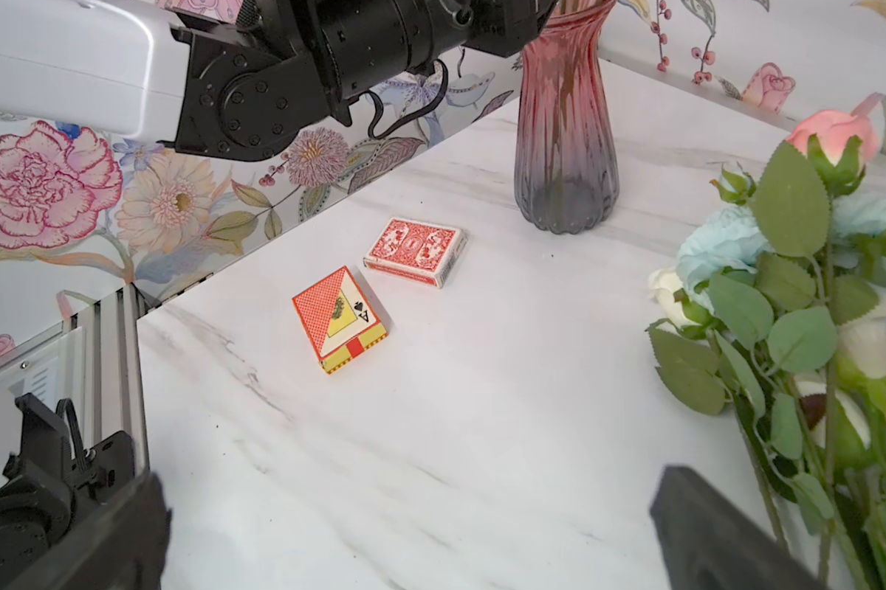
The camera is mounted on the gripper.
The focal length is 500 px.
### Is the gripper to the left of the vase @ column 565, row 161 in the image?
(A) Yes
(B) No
A

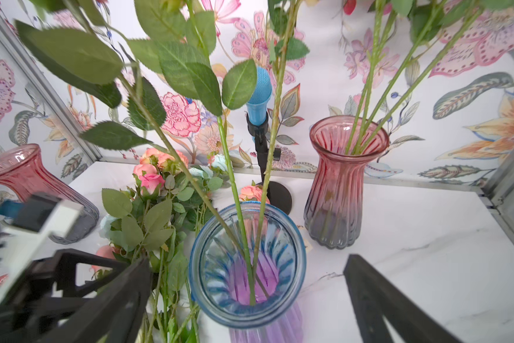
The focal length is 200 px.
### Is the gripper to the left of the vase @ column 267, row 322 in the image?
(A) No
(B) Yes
B

